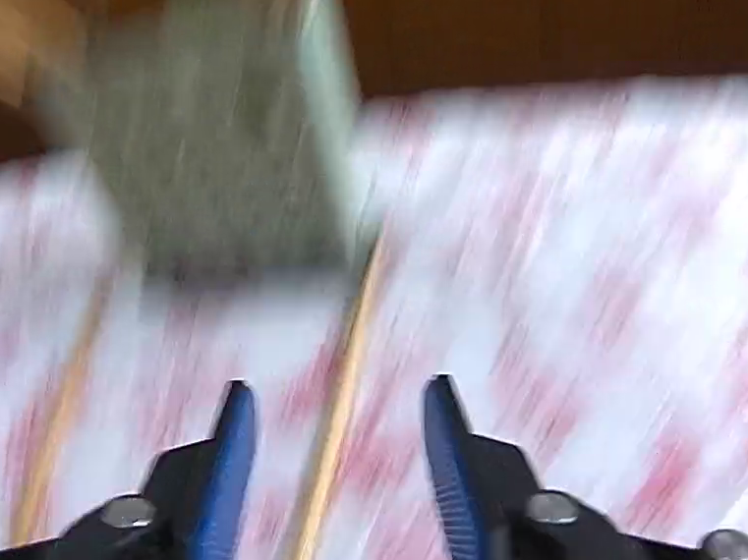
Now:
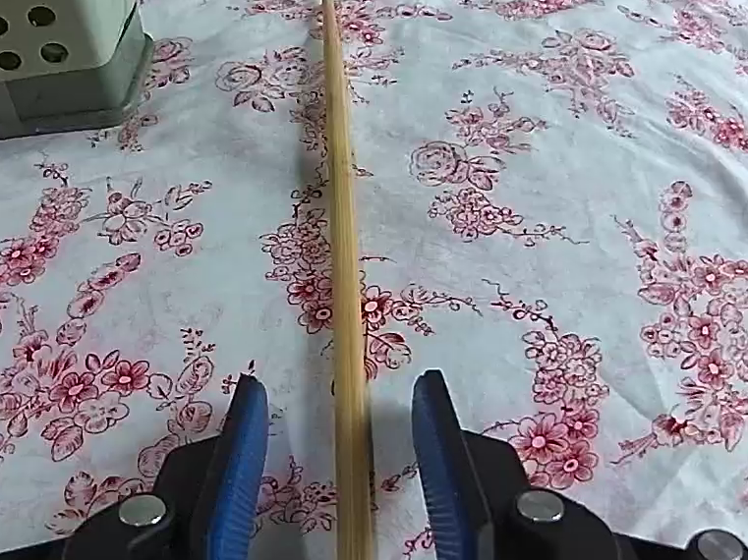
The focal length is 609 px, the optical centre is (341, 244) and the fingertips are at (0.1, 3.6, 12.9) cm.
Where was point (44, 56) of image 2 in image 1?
[298, 228]
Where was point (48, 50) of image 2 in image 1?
[301, 224]
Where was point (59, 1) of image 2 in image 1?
[314, 194]
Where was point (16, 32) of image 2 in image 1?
[277, 212]
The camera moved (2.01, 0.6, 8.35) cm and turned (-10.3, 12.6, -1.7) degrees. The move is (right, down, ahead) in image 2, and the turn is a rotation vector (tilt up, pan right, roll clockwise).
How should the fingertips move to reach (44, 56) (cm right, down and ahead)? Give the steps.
In image 1: (298, 228)
Lens distortion: too large to triangulate
Depth by eye ≈ 17.5 cm
Right of the camera ≈ -9.7 cm
Down from the camera ≈ -6.1 cm
Offset = (right, down, depth) − fingertips = (-9.7, -6.1, 17.5) − (0.1, 3.6, 12.9) = (-9.8, -9.7, 4.6) cm
Between the fingers? no
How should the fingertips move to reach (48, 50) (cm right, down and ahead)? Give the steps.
In image 1: (301, 224)
Lens distortion: too large to triangulate
Depth by eye ≈ 17.4 cm
Right of the camera ≈ -9.5 cm
Down from the camera ≈ -6.3 cm
Offset = (right, down, depth) − fingertips = (-9.5, -6.3, 17.4) − (0.1, 3.6, 12.9) = (-9.6, -9.9, 4.5) cm
Between the fingers? no
